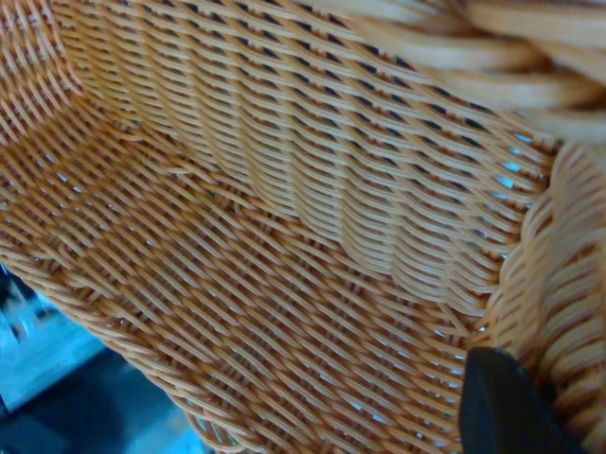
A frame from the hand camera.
The range offset of the surface at (186, 152) beyond the surface at (519, 422) is 23.2 centimeters.
Judging by eye, the surface at (523, 382) is 10.7 centimeters from the camera.
Taking depth into account, the surface at (523, 382) and the surface at (519, 422) are 1.4 centimeters apart.
